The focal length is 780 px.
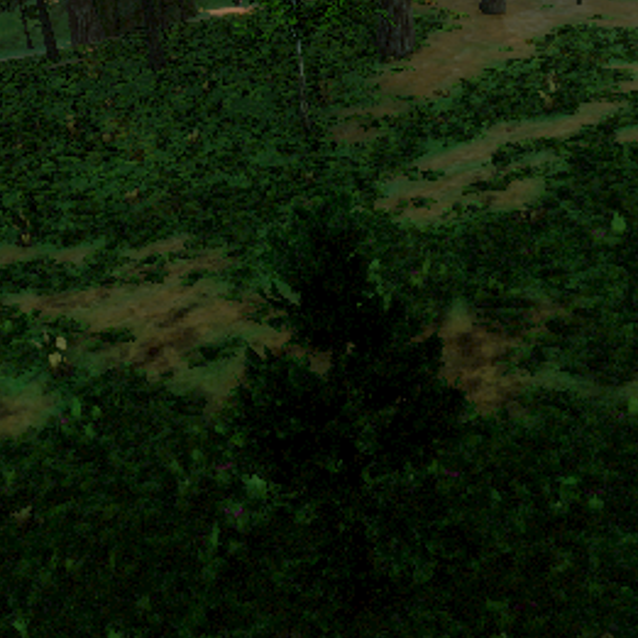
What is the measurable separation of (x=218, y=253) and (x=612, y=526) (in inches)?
400

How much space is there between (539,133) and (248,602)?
16121 mm

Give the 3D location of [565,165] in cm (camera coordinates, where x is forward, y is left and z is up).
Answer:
(1727, -479, 301)

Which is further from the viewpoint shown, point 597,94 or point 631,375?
point 597,94

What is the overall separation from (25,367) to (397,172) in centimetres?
1061

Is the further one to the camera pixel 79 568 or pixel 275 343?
pixel 275 343

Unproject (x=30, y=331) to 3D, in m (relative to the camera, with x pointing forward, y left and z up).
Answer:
(13.08, 5.07, -0.21)

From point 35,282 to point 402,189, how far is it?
8211 mm

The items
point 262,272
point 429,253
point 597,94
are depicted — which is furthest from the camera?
point 597,94

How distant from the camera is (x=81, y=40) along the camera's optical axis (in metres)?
39.2

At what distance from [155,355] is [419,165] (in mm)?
10237

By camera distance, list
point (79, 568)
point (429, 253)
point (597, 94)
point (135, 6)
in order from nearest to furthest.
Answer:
point (79, 568), point (429, 253), point (597, 94), point (135, 6)

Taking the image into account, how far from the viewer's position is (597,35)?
93.8ft

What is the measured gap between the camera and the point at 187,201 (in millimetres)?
19389

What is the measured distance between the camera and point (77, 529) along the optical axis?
8.02m

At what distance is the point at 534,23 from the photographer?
99.7 feet

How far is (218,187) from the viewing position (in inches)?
788

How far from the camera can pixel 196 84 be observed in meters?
25.4

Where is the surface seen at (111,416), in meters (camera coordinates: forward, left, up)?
(10.19, 2.83, -1.33)

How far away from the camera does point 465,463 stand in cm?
874

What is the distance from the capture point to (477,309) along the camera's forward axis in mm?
12052

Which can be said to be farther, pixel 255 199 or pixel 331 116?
pixel 331 116

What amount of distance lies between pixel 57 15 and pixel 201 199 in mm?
35133
